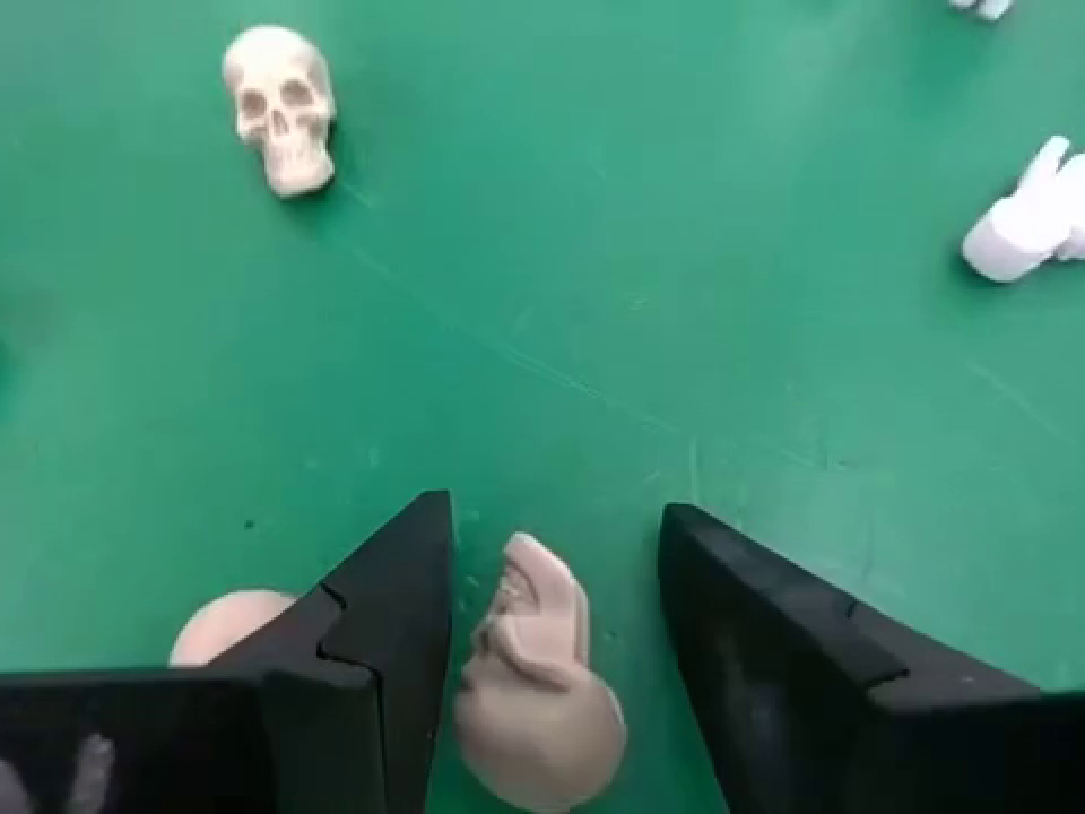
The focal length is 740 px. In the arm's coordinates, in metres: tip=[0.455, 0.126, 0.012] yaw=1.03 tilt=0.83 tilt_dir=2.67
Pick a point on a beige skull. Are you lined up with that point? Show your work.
Beige skull: at (532, 665)
Going straight down, the gripper lands at: (574, 534)
Offset right in the image ≈ -0.005 m
Offset up in the image ≈ -0.021 m
Image right, in the arm's axes = (cos(yaw), sin(yaw)) = (cos(1.03), sin(1.03)) = (0.515, 0.857)
Image up, in the arm's axes = (-sin(yaw), cos(yaw)) = (-0.857, 0.515)
Move = offset right × image right + offset up × image up = -0.005 × (0.515, 0.857) + (-0.021) × (-0.857, 0.515) = (0.015, -0.015) m
New position = tip + move = (0.455, 0.126) + (0.015, -0.015) = (0.470, 0.111) m
Length of the move = √(0.015² + (-0.015)²) = 0.021 m
Lined up (within 0.02 m)? 0.021 ≥ 0.02, so no
